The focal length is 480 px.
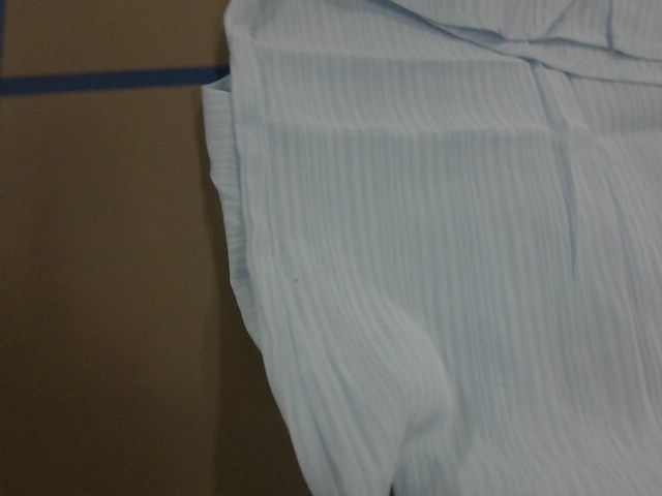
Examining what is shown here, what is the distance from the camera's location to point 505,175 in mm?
238

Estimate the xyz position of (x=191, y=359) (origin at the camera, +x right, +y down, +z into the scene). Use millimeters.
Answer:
(-58, 45, 201)

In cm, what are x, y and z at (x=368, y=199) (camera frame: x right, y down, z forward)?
(1.8, -2.4, 22.7)

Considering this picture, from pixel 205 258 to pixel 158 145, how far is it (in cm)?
6.1

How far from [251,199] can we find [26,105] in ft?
0.387

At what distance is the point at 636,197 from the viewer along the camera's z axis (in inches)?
9.53

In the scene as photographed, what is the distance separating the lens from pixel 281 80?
0.239 metres

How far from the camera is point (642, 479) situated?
8.00 inches

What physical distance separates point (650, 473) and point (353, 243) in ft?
0.530

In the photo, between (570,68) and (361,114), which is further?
(570,68)

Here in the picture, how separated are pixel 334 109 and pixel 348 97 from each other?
1.0 centimetres

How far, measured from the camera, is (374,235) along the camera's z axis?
0.223 metres

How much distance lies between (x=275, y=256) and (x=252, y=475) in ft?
0.293

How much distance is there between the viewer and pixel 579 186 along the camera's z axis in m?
0.239

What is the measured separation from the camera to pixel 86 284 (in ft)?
0.679

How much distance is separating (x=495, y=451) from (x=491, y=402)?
0.064 feet

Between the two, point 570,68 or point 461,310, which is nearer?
point 461,310

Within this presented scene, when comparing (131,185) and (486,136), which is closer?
(131,185)

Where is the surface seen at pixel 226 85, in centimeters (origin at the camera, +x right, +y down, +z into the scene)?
(-5.2, -8.2, 23.7)

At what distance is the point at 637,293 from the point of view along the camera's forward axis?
0.227m

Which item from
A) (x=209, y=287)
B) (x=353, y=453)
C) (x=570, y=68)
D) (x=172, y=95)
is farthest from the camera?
(x=570, y=68)

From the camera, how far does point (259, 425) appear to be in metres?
0.195

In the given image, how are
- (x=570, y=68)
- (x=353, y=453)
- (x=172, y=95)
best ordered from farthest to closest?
(x=570, y=68) > (x=172, y=95) > (x=353, y=453)
